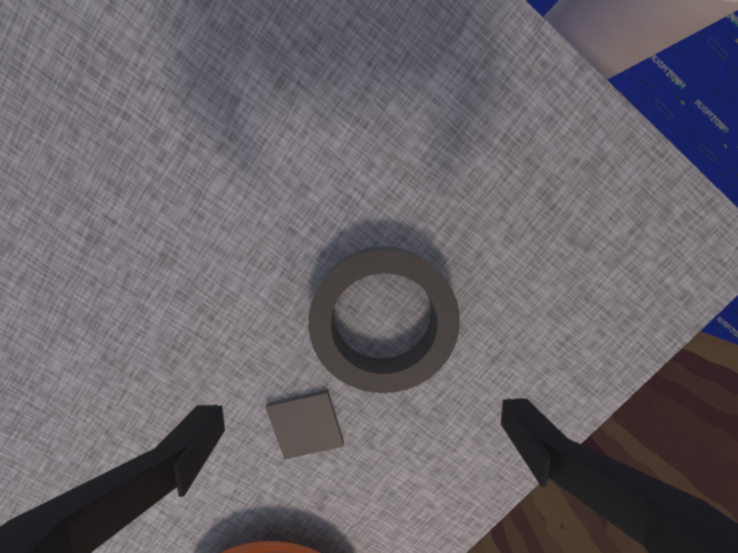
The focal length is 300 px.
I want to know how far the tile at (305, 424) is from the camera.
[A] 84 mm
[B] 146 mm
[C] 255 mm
[C] 255 mm

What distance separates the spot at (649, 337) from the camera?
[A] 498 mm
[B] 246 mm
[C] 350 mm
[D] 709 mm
[B] 246 mm

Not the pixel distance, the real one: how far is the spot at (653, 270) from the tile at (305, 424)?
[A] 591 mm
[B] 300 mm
[B] 300 mm

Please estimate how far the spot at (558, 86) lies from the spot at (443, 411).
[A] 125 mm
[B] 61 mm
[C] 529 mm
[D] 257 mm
[D] 257 mm

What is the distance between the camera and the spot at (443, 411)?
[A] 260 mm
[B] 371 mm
[A] 260 mm

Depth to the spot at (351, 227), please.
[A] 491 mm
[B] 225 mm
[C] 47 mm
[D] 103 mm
[B] 225 mm

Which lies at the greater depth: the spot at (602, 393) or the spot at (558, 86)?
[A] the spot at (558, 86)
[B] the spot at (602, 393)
[B] the spot at (602, 393)

